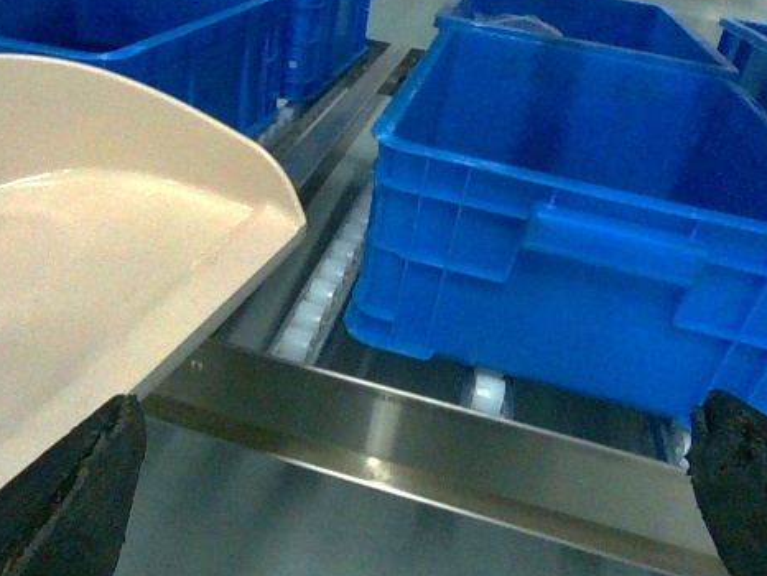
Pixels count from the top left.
The gripper needs to line up with the tray at <22, 241>; what side-to-side move does that take?
Answer:
Left by 15.1 centimetres
Calculate the end-effector-frame translation, excluding approach, that aligns the gripper with the rail at <464, 461>.
Answer:
Right by 6.5 centimetres, down by 27.0 centimetres
What's the approach-axis offset to the tray at <22, 241> from the fingertips?
Answer:
16.4 centimetres
Approach-axis distance from fingertips to the rail at <464, 461>, please.
Answer:
22.9 centimetres
